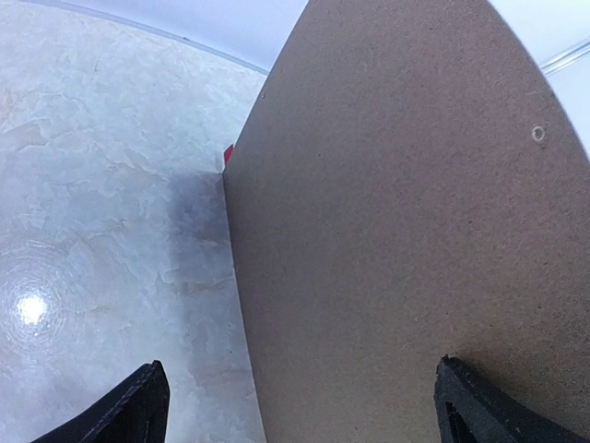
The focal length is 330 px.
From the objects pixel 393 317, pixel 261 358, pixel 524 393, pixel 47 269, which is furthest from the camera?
pixel 261 358

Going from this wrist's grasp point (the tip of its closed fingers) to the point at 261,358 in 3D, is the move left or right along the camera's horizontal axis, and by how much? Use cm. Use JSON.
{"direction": "left", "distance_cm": 3.1}

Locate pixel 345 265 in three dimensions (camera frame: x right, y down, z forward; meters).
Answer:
(0.023, 0.020, 0.152)

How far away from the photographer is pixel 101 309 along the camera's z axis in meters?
0.218

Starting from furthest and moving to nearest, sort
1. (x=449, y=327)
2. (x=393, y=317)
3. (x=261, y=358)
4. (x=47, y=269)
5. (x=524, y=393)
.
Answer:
(x=261, y=358), (x=47, y=269), (x=393, y=317), (x=449, y=327), (x=524, y=393)

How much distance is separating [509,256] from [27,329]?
279 millimetres

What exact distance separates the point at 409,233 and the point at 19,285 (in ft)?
0.843

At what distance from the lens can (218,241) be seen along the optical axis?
31.9cm

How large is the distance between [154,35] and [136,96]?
4.62 inches

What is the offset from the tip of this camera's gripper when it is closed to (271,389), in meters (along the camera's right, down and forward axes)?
(-0.022, 0.088, 0.151)

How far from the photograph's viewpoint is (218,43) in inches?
17.05

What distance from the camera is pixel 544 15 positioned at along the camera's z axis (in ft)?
1.389

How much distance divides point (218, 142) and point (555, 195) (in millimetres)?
351

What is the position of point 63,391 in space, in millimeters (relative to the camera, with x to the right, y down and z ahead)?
(-169, 123, 171)

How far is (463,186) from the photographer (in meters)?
0.093

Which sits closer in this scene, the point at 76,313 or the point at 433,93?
the point at 433,93

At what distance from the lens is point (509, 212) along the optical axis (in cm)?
7.7

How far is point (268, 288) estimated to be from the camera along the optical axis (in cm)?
24.1

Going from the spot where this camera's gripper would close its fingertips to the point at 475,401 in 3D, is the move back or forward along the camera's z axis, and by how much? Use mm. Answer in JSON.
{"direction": "back", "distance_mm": 27}

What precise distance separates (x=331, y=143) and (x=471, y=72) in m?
0.084

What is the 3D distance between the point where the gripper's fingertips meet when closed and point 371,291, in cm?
5.4

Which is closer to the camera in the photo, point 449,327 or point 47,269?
point 449,327

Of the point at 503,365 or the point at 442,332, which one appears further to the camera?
the point at 442,332

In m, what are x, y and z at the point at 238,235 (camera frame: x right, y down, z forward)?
(-0.054, 0.013, 0.304)

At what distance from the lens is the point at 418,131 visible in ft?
0.361

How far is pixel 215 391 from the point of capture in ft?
0.840
